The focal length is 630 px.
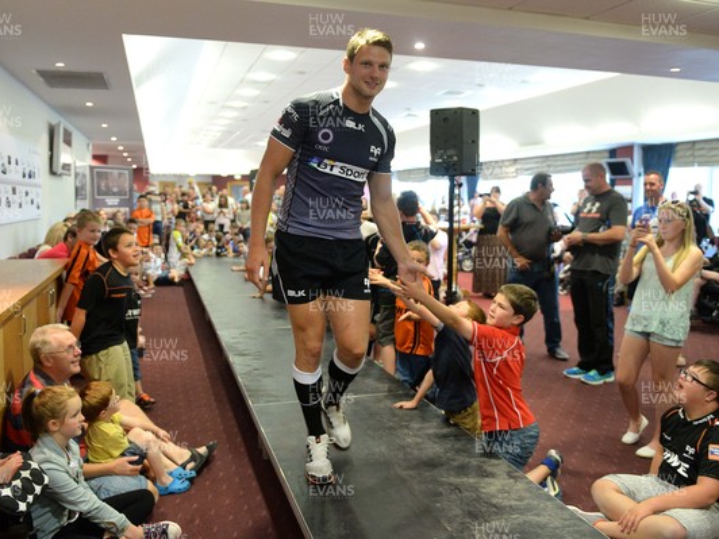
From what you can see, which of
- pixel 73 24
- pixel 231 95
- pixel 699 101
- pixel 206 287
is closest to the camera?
pixel 73 24

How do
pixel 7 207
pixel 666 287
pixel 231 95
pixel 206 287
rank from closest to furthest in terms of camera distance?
pixel 666 287
pixel 7 207
pixel 206 287
pixel 231 95

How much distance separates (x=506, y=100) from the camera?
14.3 m

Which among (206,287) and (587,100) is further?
(587,100)

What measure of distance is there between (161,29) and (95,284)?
2.60 m

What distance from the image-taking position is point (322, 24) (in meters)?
5.05

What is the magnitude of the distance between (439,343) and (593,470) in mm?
1180

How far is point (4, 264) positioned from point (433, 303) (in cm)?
413

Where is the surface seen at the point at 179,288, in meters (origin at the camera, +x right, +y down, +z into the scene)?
(-3.03, 0.32, 10.57)

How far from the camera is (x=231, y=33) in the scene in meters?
5.37

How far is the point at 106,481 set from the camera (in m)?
2.80

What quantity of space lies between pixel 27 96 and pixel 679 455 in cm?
835

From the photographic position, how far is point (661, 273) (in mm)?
3578

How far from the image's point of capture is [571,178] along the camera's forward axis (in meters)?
16.6

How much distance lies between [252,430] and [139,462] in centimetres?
107

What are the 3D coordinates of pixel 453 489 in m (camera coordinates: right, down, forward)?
(0.37, 0.86, 2.50)

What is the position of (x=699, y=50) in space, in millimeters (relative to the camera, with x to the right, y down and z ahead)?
(3217, -2074, 6108)

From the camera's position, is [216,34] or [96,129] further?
[96,129]

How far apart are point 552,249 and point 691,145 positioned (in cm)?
882

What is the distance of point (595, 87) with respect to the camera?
1203 cm

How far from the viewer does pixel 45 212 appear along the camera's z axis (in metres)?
9.22

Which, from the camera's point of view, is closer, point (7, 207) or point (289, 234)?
point (289, 234)

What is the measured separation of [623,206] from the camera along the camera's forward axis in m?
5.12
